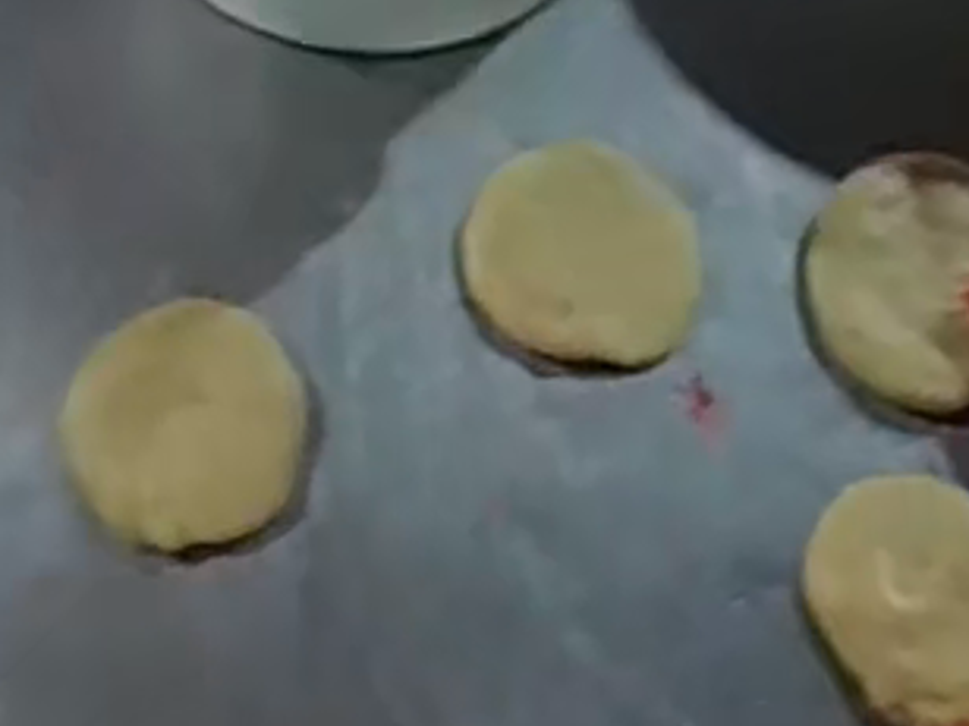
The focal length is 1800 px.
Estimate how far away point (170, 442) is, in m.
0.560
